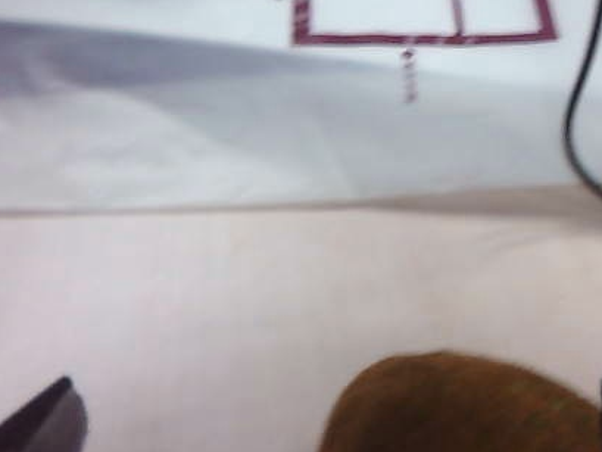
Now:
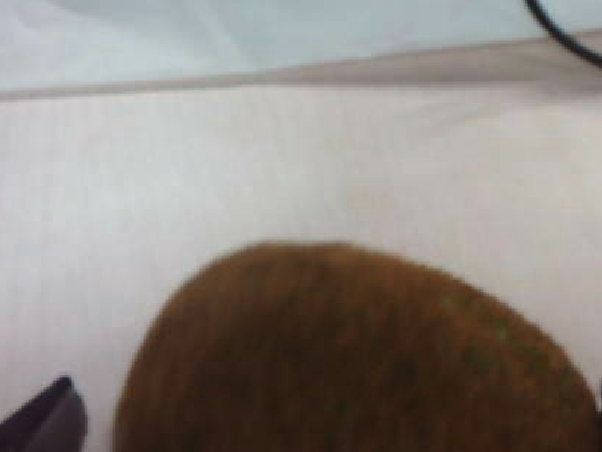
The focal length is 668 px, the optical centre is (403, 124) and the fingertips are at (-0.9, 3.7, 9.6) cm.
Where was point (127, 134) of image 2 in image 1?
[260, 244]
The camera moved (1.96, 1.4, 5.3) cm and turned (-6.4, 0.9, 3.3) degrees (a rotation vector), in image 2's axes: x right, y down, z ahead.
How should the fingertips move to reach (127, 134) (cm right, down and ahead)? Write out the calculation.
Match in image 1: (260, 244)
Lens distortion: small
With the camera's turn undone = (260, 244) rotated by (6.4, -0.9, -3.3) degrees = (256, 177)
Parallax in x = 256 - 127 = 129 px
Pixels from centre = 256 - 403 = -147 px
Depth = (focal length * move right - pixels from centre * move ahead) / parallax = (668 * 1.96 - (-147) * 5.3) / 129 = (1309.28 - (-779.1)) / 129 = 2088.38 / 129 = 16.2 cm
Right of the camera = (x - centre x) * depth / focal length = (127 - 403) * 16.2 / 668 = -6.7 cm
Down from the camera = (y - centre y) * depth / focal length = (134 - 124) * 16.2 / 668 = 0.2 cm
From the fingertips = (right, down, depth) - fingertips = (-6.7, 0.2, 16.2) - (-0.9, 3.7, 9.6) = (-5.8, -3.5, 6.6) cm
Would closing now pinch that exact spot? no
